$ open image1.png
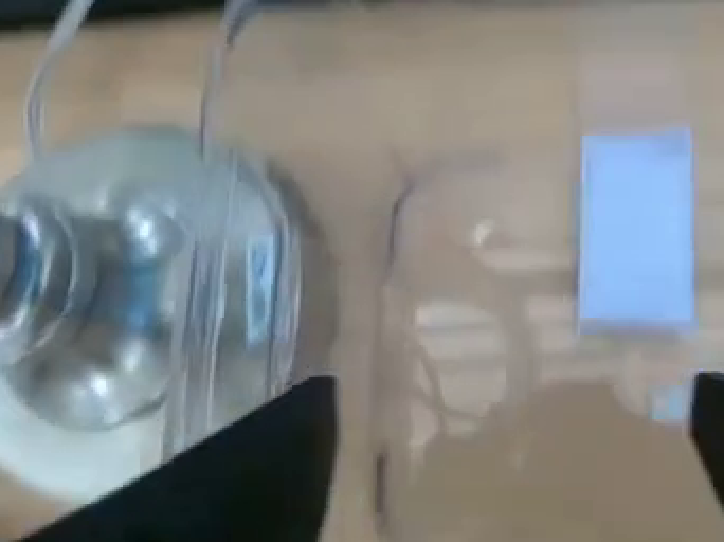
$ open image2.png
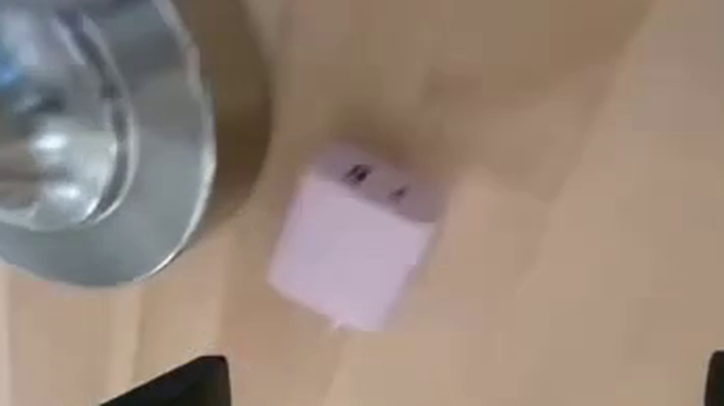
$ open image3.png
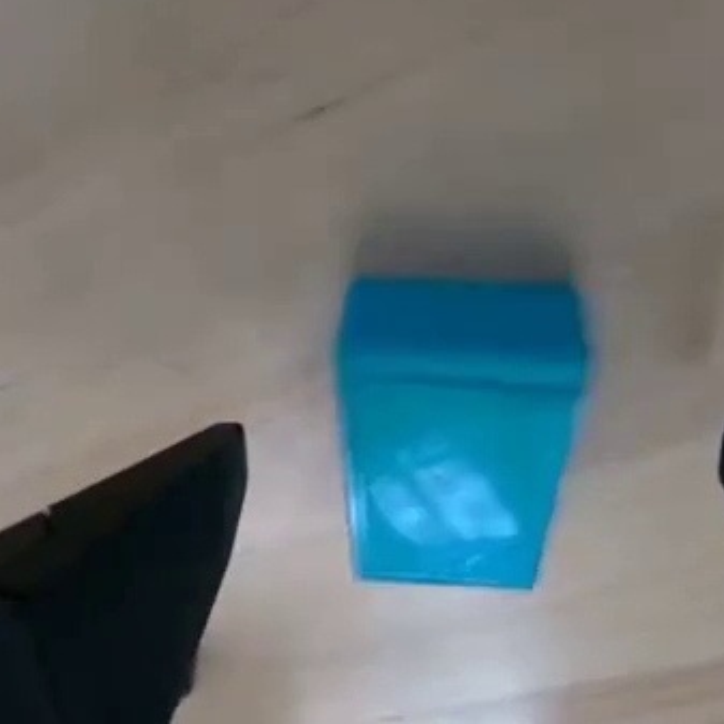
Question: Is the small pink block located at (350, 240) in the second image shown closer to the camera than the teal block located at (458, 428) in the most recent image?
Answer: no

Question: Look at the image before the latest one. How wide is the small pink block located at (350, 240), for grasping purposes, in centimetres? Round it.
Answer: roughly 4 centimeters

